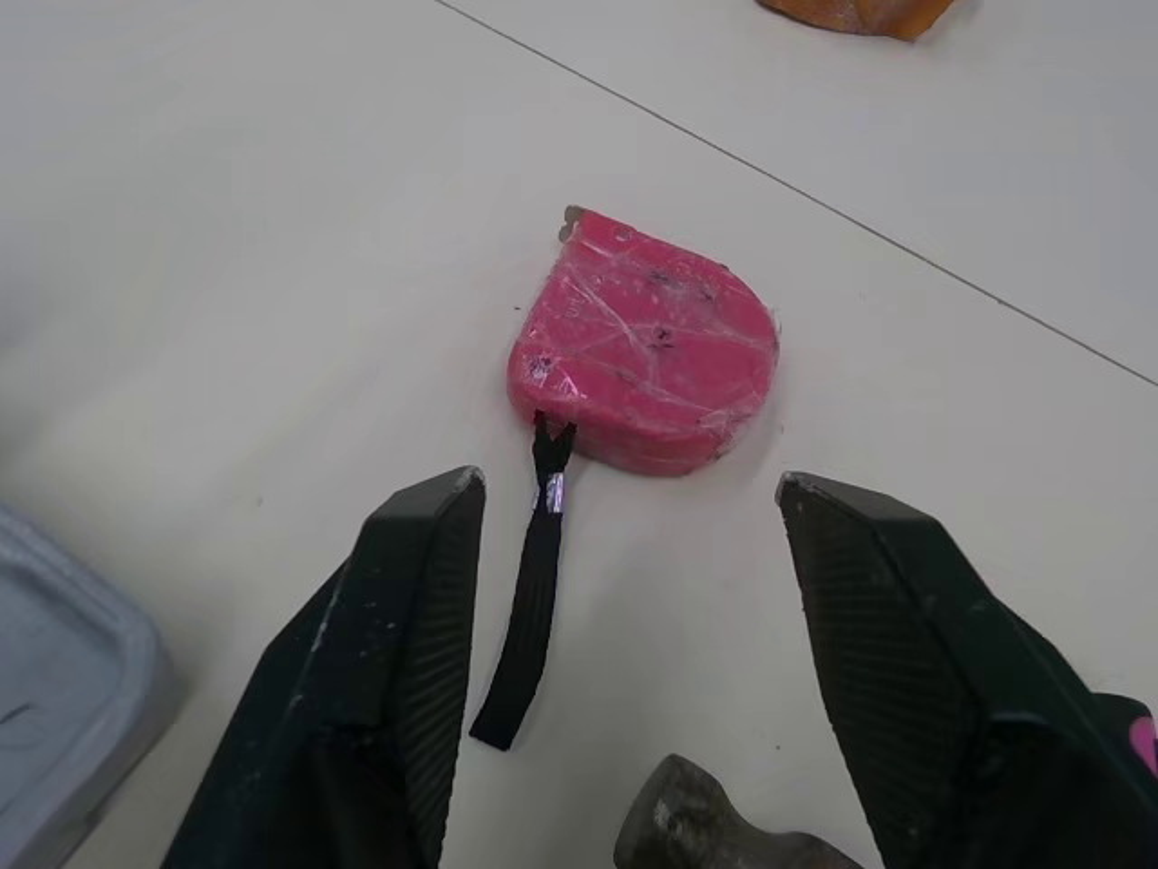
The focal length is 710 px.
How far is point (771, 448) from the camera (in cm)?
17.0
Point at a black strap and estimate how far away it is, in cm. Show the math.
Position in the image: (529, 629)
Endpoints: (497, 747), (563, 429)
Size in pixels = √((563 − 497)² + (747 − 429)²) = 325 px
Physical size ≈ 6.6 cm
Distance = focal length × physical size ÷ size in pixels = 710 × 6.6 ÷ 325 = 14.4 cm
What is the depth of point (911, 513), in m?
0.077
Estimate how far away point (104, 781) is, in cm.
10.5
